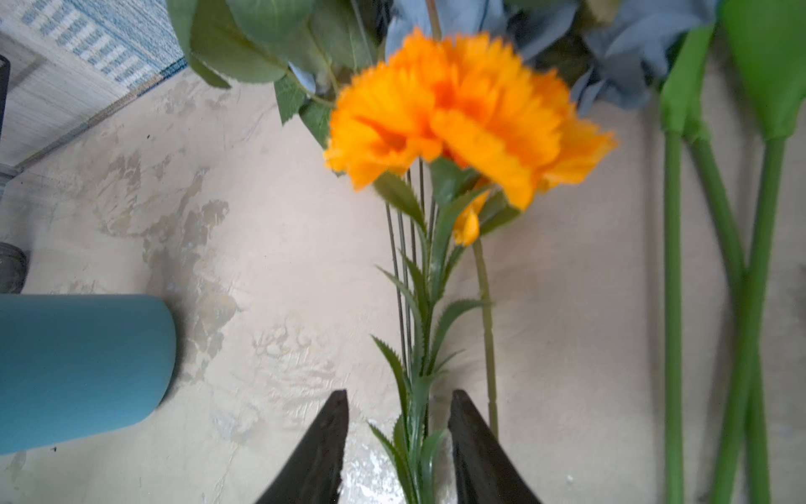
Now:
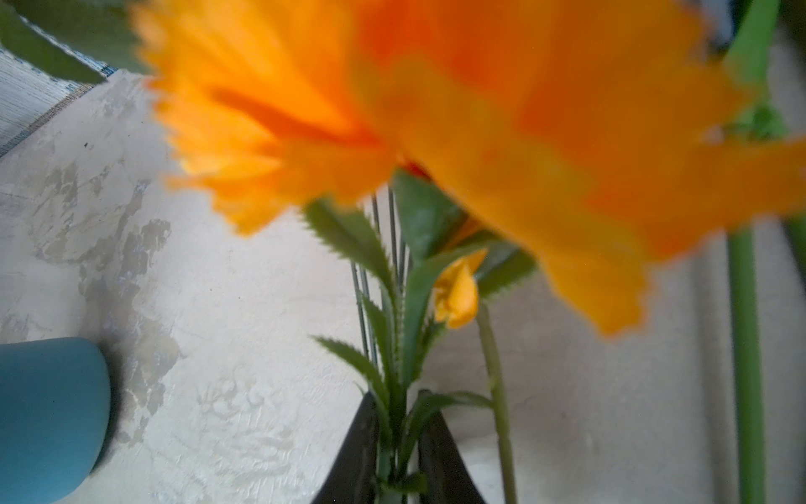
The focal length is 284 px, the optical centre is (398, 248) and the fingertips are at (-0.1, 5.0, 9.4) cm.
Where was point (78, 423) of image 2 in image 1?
[148, 360]
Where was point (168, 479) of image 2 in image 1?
[227, 407]
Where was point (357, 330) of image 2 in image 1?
[391, 283]
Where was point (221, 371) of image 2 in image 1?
[274, 321]
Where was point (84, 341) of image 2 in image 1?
[152, 297]
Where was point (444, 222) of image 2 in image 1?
[460, 187]
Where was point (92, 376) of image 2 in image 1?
[160, 325]
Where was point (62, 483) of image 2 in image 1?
[134, 413]
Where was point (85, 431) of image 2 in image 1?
[154, 370]
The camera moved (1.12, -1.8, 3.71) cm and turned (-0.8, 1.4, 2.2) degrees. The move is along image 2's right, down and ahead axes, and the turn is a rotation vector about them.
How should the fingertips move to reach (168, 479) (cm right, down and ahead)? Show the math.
In image 1: (227, 407)
Lens distortion: small
Corrected for the turn = (227, 407) rotated by (0.8, -1.4, -2.2) degrees = (225, 411)
Disparity in y = 411 - 479 = -68 px
Pixels from centre = 411 - 248 = 163 px
Depth = (focal length * move down - pixels from centre * move ahead) / disparity = (284 * (-1.8) - 163 * 3.71) / (-68) = (-511.2 - 604.73) / (-68) = -1115.93 / (-68) = 16.4 cm
Right of the camera ≈ -13.3 cm
Down from the camera ≈ 12.5 cm
From the fingertips = (right, down, depth) - fingertips = (-13.3, 12.5, 16.4) - (-0.1, 5.0, 9.4) = (-13.2, 7.5, 7.0) cm
Between the fingers? no
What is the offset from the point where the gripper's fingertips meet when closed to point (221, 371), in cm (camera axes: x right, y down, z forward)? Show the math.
In image 1: (274, 321)
Lens distortion: small
Corrected for the turn = (274, 321) rotated by (0.8, -1.4, -2.2) degrees = (269, 322)
Disparity in y = 322 - 371 = -49 px
Pixels from centre = 322 - 248 = 74 px
Depth = (focal length * move down - pixels from centre * move ahead) / disparity = (284 * (-1.8) - 74 * 3.71) / (-49) = (-511.2 - 274.54) / (-49) = -785.74 / (-49) = 16.0 cm
Right of the camera ≈ -10.0 cm
Down from the camera ≈ 6.5 cm
From the fingertips = (right, down, depth) - fingertips = (-10.0, 6.5, 16.0) - (-0.1, 5.0, 9.4) = (-9.9, 1.5, 6.6) cm
Between the fingers? no
